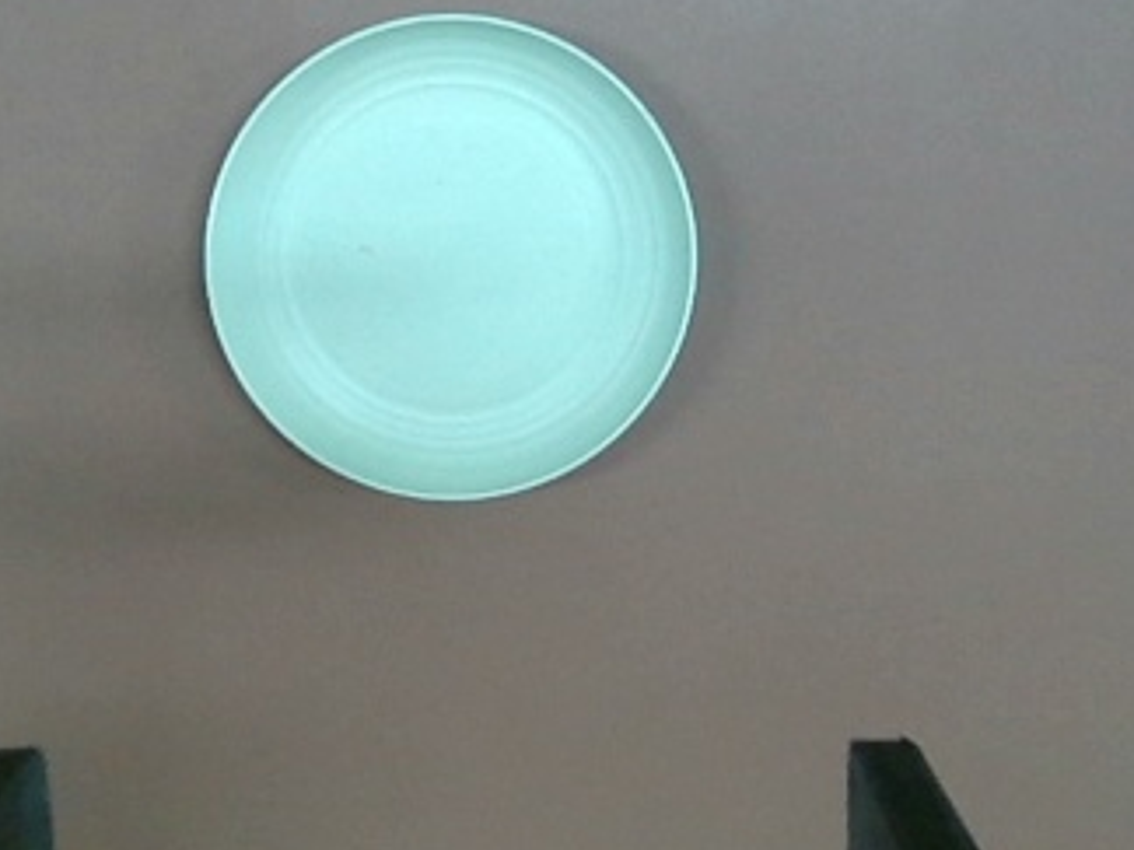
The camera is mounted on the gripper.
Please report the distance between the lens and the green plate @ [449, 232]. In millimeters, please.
Its depth is about 637 mm.
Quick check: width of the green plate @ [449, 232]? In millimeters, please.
My estimate is 224 mm.
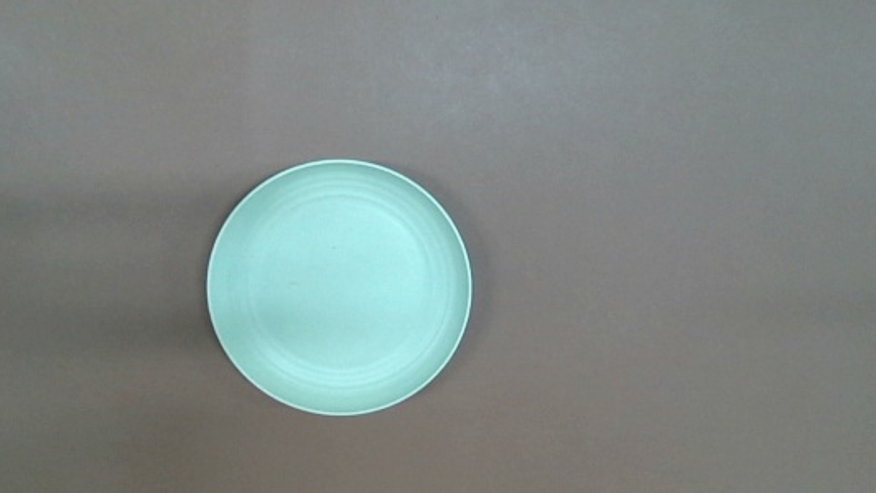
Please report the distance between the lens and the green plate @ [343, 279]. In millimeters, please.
Its depth is about 558 mm.
